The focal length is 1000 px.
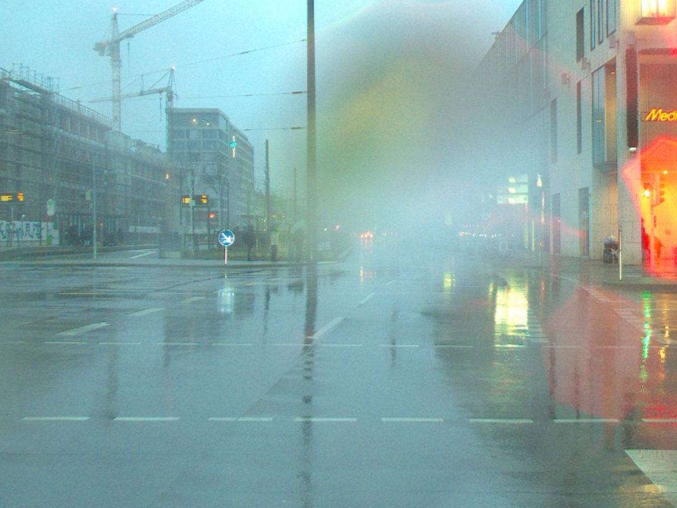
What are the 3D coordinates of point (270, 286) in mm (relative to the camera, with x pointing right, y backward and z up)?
(-2630, -39939, -1214)

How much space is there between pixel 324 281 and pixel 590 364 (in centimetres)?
1431

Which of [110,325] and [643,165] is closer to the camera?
[110,325]

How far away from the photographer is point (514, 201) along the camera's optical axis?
5599cm

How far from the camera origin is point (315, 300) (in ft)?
150

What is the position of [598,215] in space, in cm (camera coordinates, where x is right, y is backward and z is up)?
(1319, -5000, 185)

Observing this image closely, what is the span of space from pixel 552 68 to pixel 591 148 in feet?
38.7

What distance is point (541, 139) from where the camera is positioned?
2193 inches

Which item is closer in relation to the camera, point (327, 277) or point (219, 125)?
point (219, 125)

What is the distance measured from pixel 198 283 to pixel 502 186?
22.5 m

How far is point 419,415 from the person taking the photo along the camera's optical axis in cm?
834

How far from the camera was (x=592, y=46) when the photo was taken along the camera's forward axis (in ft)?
164

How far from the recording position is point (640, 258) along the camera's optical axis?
4411 cm

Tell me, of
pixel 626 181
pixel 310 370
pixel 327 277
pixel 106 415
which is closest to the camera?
pixel 106 415

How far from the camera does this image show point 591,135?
165 feet

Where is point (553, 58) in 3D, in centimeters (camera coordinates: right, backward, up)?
(1303, -5984, 1133)

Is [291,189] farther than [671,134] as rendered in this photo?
No

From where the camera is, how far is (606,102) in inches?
1865

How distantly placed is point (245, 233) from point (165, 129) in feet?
15.9

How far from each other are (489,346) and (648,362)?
1090 cm

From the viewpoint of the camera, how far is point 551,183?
2400 inches

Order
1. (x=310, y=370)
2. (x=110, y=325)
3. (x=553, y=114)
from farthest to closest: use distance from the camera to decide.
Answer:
(x=553, y=114) → (x=110, y=325) → (x=310, y=370)

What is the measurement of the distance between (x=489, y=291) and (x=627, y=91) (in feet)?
64.8
